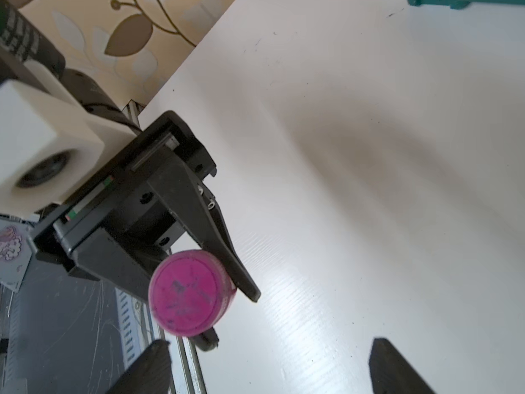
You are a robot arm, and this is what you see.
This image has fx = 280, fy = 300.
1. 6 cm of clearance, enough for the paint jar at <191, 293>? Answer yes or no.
Yes.
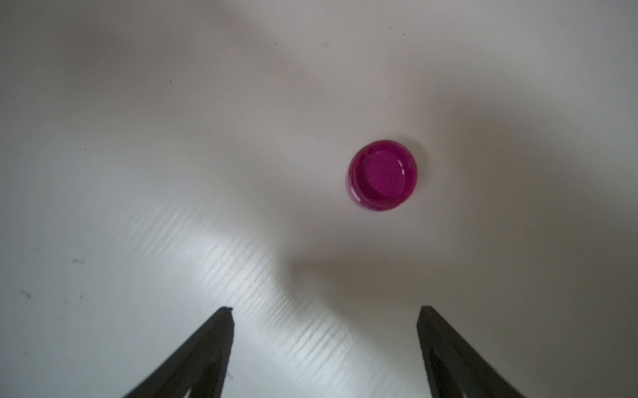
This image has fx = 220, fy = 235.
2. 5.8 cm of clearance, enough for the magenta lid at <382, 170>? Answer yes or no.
Yes.
